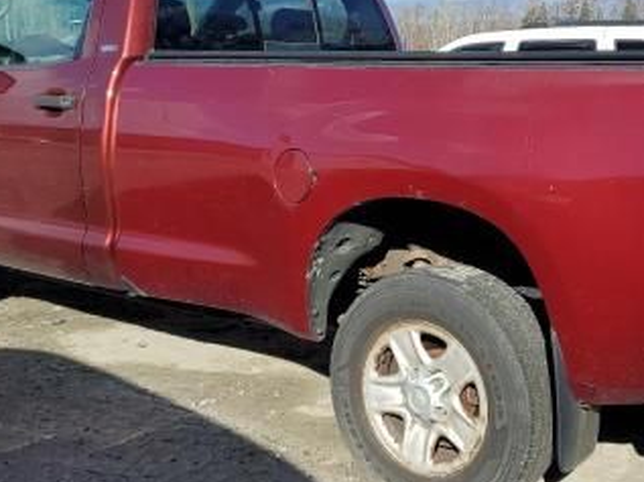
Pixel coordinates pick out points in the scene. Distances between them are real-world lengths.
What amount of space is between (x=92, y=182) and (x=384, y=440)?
68.5 inches

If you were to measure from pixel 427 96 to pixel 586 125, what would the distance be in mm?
582

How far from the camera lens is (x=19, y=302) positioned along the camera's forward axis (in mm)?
6463

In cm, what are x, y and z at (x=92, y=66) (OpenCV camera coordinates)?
(-97, -75, 452)

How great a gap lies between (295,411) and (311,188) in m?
1.26

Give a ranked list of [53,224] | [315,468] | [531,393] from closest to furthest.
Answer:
[531,393], [315,468], [53,224]

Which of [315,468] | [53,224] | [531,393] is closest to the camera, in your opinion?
[531,393]

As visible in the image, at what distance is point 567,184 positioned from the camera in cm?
300

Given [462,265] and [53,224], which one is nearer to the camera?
[462,265]

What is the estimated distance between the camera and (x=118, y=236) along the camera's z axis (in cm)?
449

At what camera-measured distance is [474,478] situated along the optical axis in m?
3.40

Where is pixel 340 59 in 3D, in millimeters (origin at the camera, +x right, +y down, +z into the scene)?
(65, -632, 3641)

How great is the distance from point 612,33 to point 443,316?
21.8 feet

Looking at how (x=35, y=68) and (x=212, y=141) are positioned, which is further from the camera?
(x=35, y=68)

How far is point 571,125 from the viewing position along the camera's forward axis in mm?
2986

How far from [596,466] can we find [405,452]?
2.83 ft

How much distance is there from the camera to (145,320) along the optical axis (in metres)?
5.98

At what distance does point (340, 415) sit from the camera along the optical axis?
3801 millimetres

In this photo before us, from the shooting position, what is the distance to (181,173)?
412cm

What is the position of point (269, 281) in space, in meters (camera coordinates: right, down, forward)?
(-0.20, 0.15, 3.96)

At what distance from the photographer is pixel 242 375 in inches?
199

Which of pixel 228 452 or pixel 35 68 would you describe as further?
pixel 35 68

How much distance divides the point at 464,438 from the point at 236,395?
1552 mm
